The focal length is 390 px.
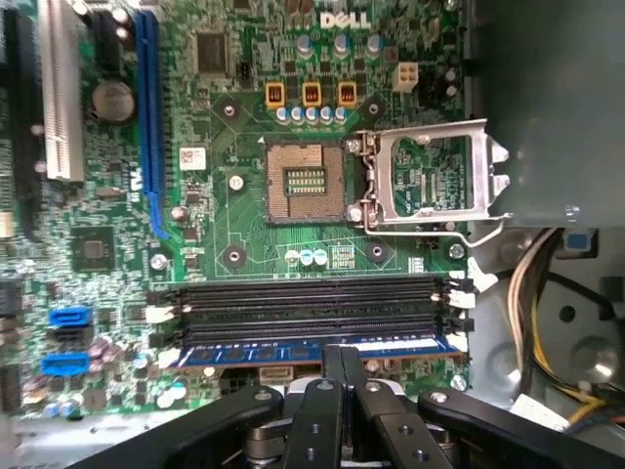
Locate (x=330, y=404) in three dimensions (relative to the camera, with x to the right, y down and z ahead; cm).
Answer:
(0.5, 4.4, 10.3)

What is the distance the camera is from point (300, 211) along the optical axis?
20.0 cm

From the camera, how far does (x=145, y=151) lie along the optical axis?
186mm

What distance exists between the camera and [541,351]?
0.212 m

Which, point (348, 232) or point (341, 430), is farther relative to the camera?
point (348, 232)

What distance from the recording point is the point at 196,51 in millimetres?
194

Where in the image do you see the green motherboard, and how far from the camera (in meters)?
[226,225], 0.199 meters

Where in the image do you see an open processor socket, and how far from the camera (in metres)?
[305, 181], 0.200 metres

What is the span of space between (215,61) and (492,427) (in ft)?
0.637

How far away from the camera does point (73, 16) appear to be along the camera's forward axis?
186 mm

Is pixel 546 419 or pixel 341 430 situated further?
pixel 546 419

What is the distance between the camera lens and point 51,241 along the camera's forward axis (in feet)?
0.638

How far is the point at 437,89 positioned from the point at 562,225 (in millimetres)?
96

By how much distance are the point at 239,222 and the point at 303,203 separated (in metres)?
0.034

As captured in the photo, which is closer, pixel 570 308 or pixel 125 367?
pixel 125 367

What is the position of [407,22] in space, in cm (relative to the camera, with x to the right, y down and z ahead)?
(4.9, -11.3, 20.1)

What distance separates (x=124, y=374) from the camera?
199 mm

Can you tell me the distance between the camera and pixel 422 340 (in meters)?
0.195

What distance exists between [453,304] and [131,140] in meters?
0.183

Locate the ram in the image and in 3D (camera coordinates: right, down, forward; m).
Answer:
(253,352), at (-0.029, 0.056, 0.189)
